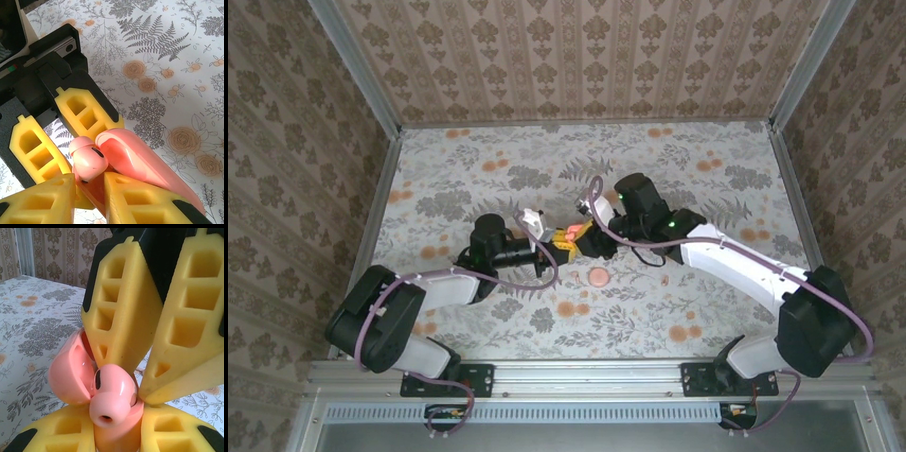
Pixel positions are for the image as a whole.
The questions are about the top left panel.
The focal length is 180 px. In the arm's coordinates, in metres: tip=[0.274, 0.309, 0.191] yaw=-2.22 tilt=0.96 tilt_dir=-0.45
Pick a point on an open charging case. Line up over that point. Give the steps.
Open charging case: pixel (142, 161)
Going straight down, the gripper lands at: (90, 181)
Offset right in the image ≈ 0.026 m
Offset up in the image ≈ 0.005 m
Image right, in the arm's axes = (cos(yaw), sin(yaw)) = (cos(-2.22), sin(-2.22)) = (-0.605, -0.797)
Image up, in the arm's axes = (-sin(yaw), cos(yaw)) = (0.797, -0.605)
Move = offset right · image right + offset up · image up = 0.026 · (-0.605, -0.797) + 0.005 · (0.797, -0.605) = (-0.012, -0.024) m
New position = tip + move = (0.274, 0.309) + (-0.012, -0.024) = (0.262, 0.285) m
Distance to move = √((-0.012)² + (-0.024)²) = 0.027 m
Already lined up (within 0.02 m)? 0.027 ≥ 0.02, so no
